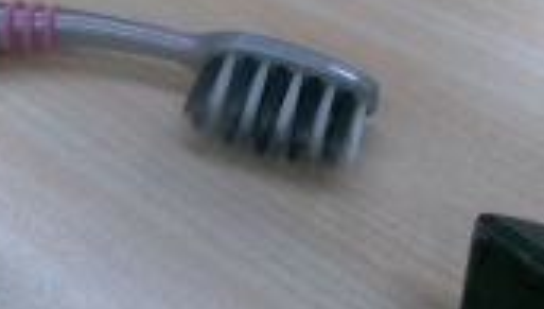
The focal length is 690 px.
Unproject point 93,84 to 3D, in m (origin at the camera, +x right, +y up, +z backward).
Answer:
(-0.033, 0.013, -0.124)

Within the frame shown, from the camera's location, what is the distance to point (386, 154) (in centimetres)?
12.7

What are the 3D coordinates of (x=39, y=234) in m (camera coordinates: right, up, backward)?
(-0.037, -0.013, -0.106)

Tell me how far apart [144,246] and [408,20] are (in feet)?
0.235

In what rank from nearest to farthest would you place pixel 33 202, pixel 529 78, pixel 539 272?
pixel 539 272 < pixel 33 202 < pixel 529 78

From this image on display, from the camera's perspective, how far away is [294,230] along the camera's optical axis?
0.378 ft

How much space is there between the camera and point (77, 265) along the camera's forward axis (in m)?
0.105

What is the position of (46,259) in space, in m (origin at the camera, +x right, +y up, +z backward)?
(-0.035, -0.016, -0.104)

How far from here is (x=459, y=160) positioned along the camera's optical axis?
0.424 ft

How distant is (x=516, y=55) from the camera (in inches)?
5.73

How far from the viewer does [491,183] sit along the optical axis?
5.04 inches

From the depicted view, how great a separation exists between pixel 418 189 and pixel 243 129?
0.103 ft

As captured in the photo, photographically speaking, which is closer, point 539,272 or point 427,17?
point 539,272

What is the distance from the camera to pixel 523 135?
0.443ft

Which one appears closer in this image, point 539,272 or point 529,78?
point 539,272

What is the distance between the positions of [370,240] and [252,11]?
5.2 cm

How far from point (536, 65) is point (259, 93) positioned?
0.058 meters

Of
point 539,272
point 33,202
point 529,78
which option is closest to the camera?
point 539,272

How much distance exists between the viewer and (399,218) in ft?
0.395

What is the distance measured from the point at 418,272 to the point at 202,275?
0.034 m

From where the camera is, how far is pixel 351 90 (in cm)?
12.2
